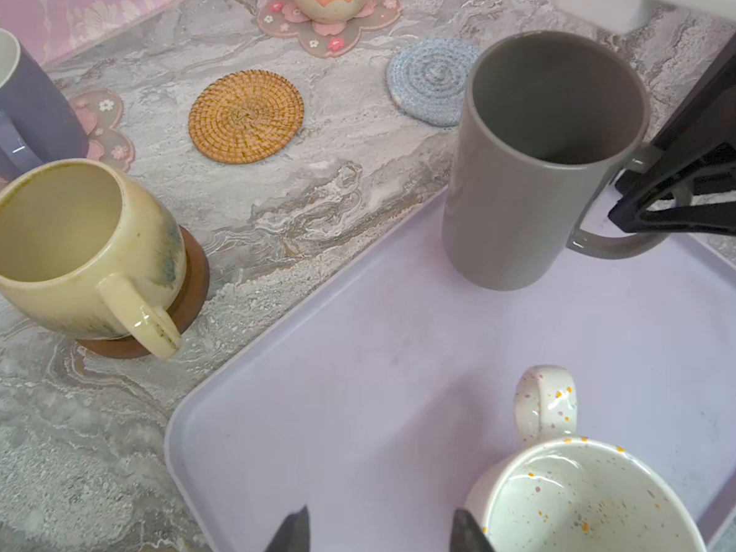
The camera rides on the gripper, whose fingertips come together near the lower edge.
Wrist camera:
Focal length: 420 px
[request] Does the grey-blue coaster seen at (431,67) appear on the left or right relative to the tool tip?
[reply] right
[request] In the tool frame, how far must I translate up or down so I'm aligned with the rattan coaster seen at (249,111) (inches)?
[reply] up by 2.2 inches
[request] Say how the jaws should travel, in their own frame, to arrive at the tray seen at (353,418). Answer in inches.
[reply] left by 0.7 inches, down by 4.3 inches, forward by 6.1 inches
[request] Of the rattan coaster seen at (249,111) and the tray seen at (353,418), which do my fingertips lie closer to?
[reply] the tray
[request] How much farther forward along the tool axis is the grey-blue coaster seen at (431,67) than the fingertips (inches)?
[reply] 15.5 inches
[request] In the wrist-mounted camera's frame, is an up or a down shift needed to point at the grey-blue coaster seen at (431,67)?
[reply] up
